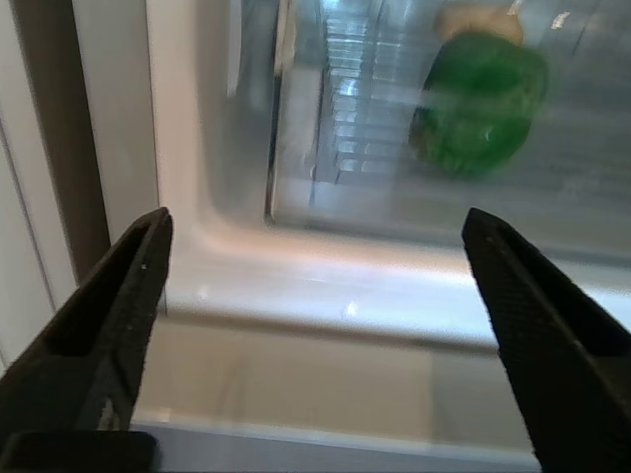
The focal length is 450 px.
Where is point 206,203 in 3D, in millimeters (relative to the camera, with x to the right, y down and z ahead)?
(-53, -16, 214)

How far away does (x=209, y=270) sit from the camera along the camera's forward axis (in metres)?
0.215

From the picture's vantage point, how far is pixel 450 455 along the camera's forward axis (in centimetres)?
20.6

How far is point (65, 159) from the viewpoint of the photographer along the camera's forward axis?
22.6cm

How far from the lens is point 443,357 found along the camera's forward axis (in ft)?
0.767

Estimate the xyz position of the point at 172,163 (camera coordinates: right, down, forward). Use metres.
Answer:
(-0.065, -0.033, 0.200)

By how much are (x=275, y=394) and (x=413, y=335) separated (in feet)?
0.259

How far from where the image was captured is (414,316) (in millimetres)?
231

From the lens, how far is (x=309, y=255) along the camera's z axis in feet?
0.699

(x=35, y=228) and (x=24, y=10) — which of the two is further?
(x=35, y=228)

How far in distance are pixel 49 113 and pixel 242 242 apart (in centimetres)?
11.3

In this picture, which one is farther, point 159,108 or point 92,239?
point 92,239

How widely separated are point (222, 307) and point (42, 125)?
0.409 ft

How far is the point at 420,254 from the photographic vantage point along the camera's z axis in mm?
225

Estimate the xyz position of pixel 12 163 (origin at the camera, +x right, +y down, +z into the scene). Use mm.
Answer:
(-151, -36, 212)

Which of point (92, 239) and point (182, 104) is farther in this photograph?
point (92, 239)

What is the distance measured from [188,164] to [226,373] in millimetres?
98

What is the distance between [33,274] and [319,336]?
0.176 m

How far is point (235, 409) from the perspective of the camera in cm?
19.6

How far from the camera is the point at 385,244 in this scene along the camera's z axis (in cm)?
22.5

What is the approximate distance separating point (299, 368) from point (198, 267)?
0.069m
